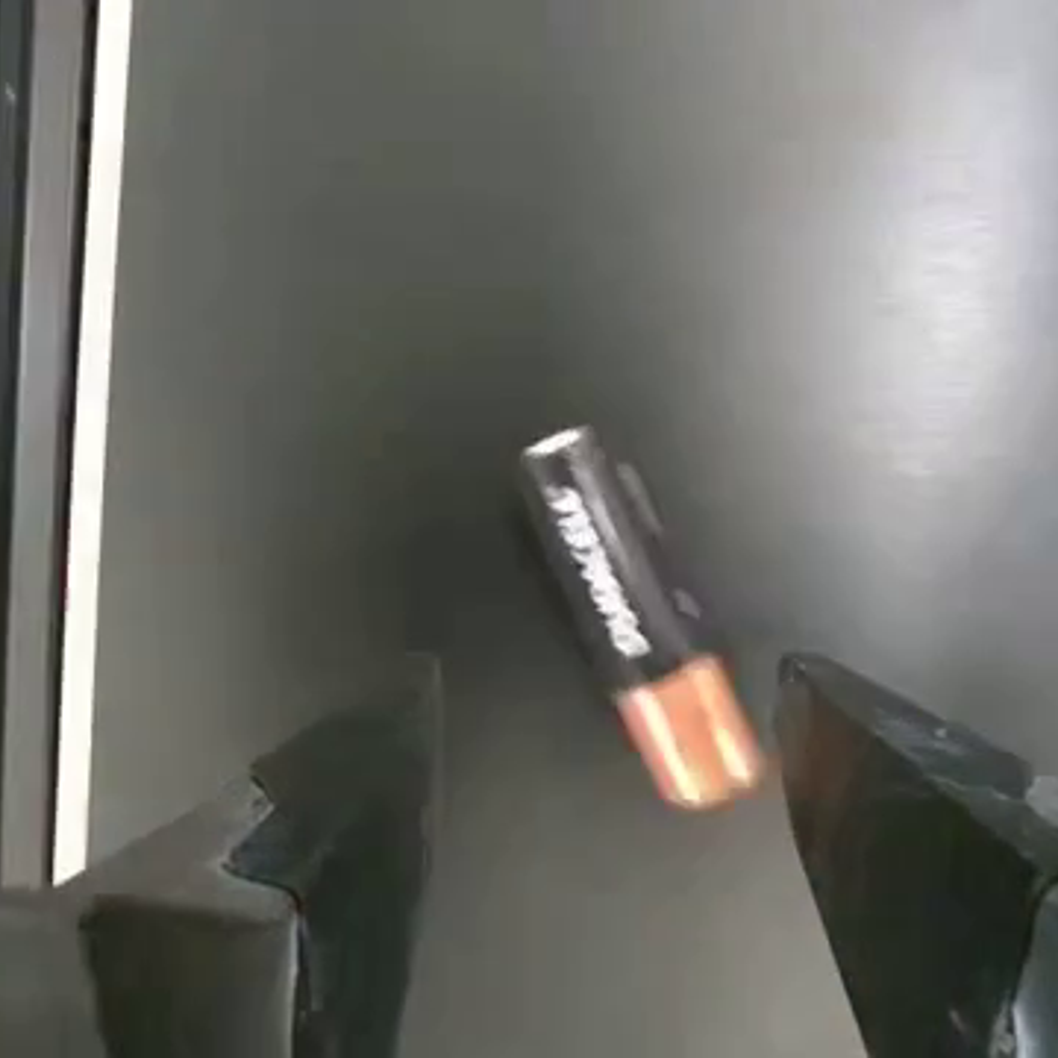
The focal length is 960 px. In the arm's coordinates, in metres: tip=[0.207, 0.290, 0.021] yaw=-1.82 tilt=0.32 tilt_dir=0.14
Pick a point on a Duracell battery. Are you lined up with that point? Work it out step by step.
Duracell battery: pixel (639, 615)
Going straight down, the gripper lands at: (611, 649)
Gap right in the image: about 0.004 m
Gap up in the image: about 0.005 m
Image right, in the arm's axes = (cos(yaw), sin(yaw)) = (cos(-1.82), sin(-1.82)) = (-0.247, -0.969)
Image up, in the arm's axes = (-sin(yaw), cos(yaw)) = (0.969, -0.247)
Move = gap right * image right + gap up * image up = 0.004 * (-0.247, -0.969) + 0.005 * (0.969, -0.247) = (0.004, -0.005) m
New position = tip + move = (0.207, 0.290) + (0.004, -0.005) = (0.211, 0.285) m
Length of the move = sqrt(0.004^2 + (-0.005)^2) = 0.006 m
Lined up (within 0.02 m)? 0.006 < 0.02, so yes
